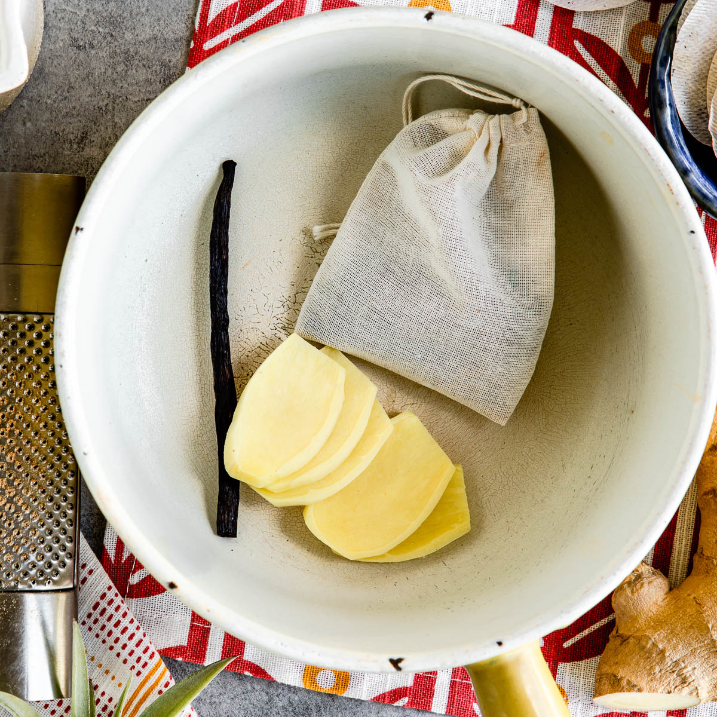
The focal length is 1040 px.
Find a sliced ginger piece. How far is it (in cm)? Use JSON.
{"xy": [284, 413], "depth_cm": 32.8}
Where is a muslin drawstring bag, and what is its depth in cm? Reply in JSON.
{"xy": [445, 255], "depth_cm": 32.7}
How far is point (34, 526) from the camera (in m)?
0.342
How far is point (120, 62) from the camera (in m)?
0.367
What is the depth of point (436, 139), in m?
0.330
